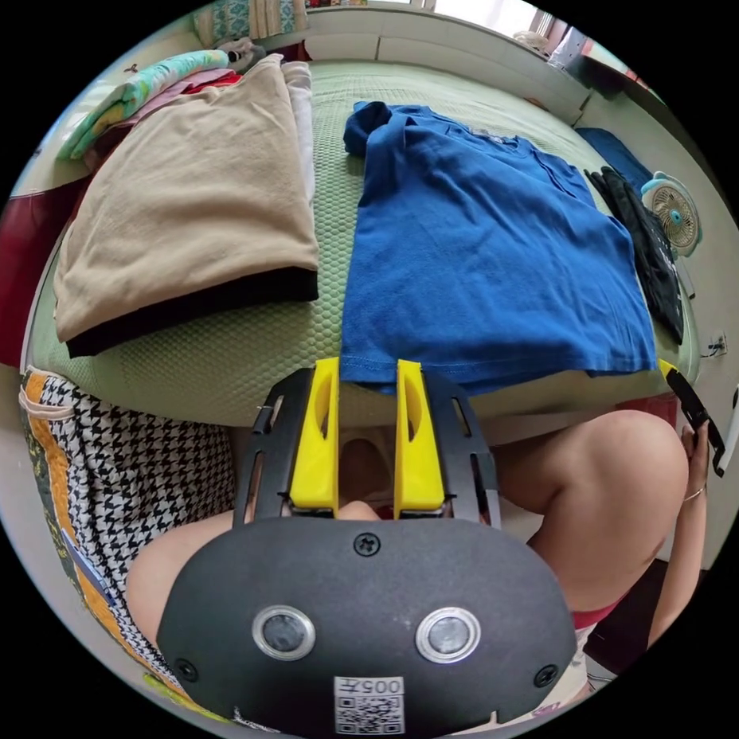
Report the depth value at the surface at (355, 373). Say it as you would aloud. eighteen centimetres
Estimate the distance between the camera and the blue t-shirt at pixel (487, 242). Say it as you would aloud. nineteen centimetres
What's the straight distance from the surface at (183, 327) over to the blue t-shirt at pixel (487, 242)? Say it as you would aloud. thirty-one centimetres
